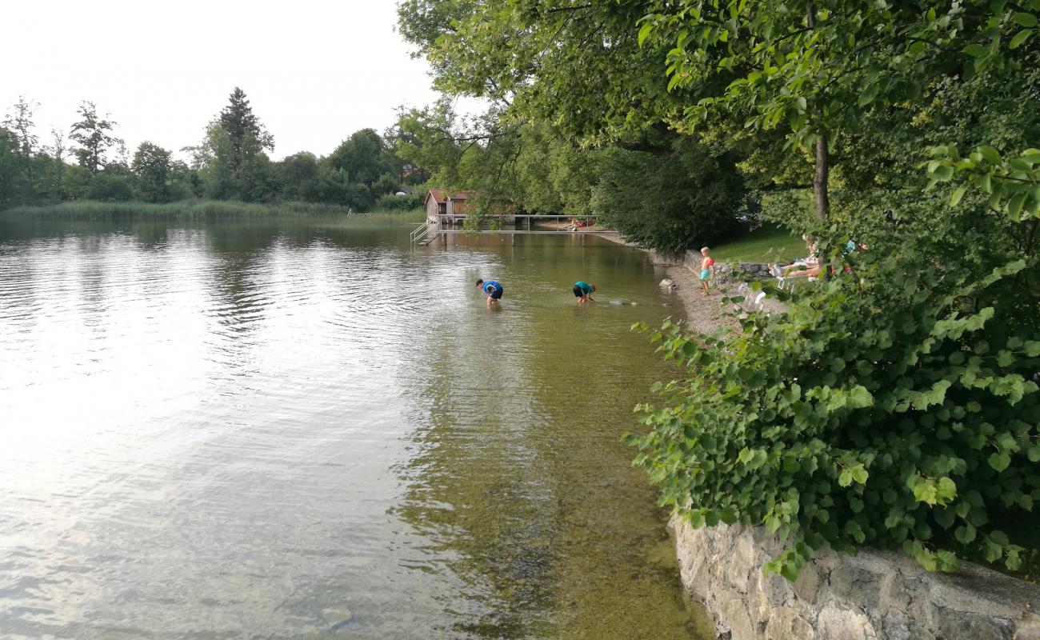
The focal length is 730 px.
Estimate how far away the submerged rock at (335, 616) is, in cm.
549.2
